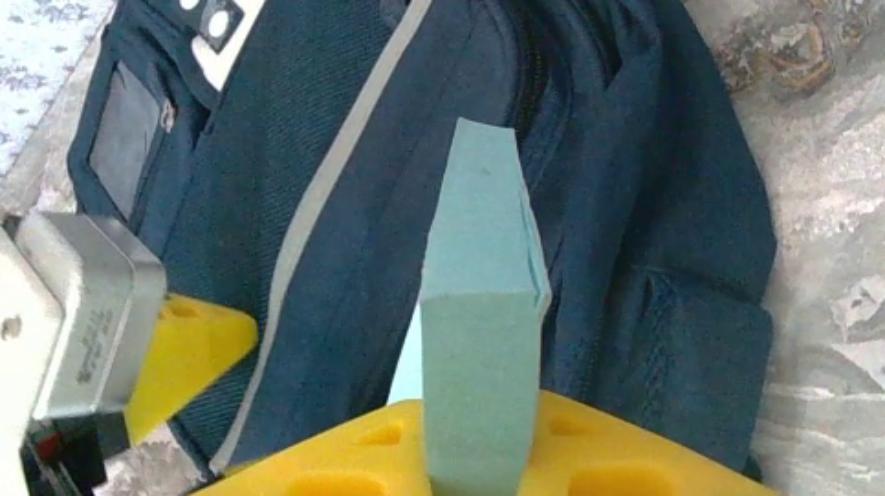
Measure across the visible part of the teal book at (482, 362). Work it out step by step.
Real size ≈ 1.1 cm
Opposite edges: (422, 356), (539, 369)
Size in the image = √((539 − 422)² + (369 − 356)²) = 118 px
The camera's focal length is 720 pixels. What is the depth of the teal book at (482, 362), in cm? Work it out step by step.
Depth = focal length × real size ÷ size in the image = 720 × 1.1 ÷ 118 = 6.7 cm
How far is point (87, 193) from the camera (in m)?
0.47
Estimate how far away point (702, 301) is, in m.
0.21
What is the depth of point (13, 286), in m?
0.17
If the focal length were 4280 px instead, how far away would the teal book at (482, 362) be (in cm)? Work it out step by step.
Depth = focal length × real size ÷ size in the image = 4280 × 1.1 ÷ 118 = 39.9 cm
